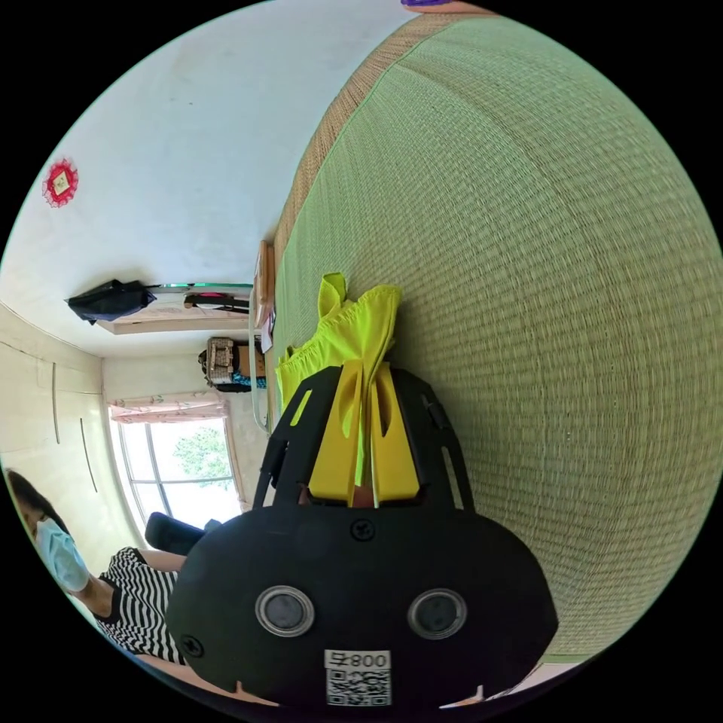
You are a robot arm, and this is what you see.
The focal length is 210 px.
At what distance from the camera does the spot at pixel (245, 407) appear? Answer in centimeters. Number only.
353
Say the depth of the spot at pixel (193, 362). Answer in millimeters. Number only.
3030
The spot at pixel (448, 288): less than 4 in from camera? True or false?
false
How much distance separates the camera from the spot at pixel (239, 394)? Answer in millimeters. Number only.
3489
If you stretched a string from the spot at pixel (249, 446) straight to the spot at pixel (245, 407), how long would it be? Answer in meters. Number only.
0.78
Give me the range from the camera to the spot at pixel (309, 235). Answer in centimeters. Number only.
50
